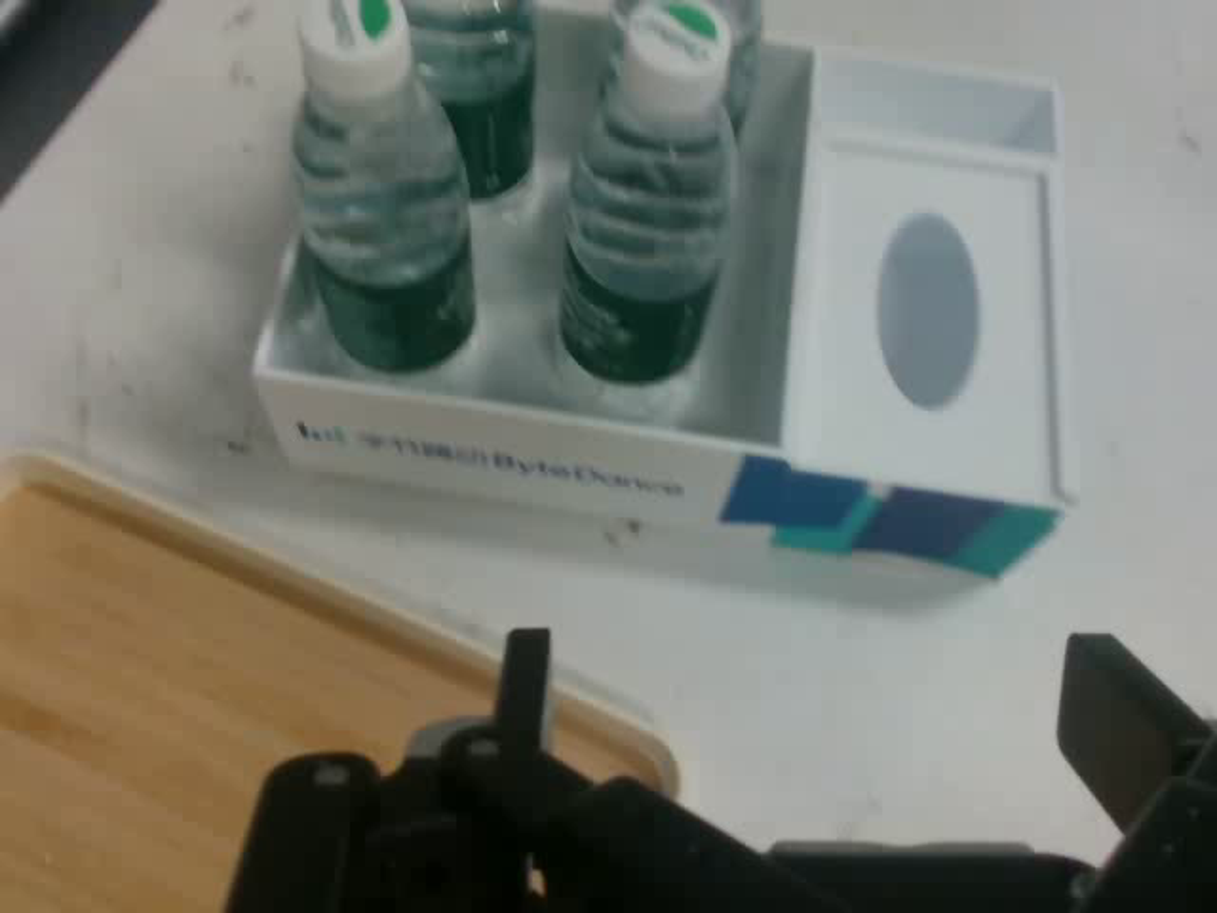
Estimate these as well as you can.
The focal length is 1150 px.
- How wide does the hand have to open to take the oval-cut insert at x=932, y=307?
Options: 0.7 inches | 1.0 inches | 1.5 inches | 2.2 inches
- 1.5 inches
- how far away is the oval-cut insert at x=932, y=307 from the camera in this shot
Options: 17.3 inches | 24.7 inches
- 17.3 inches
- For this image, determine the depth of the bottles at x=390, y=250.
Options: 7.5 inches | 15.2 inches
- 15.2 inches
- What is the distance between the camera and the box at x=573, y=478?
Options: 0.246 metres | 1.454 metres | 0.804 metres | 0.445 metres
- 0.445 metres
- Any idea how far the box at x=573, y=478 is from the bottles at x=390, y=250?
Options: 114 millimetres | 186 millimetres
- 114 millimetres
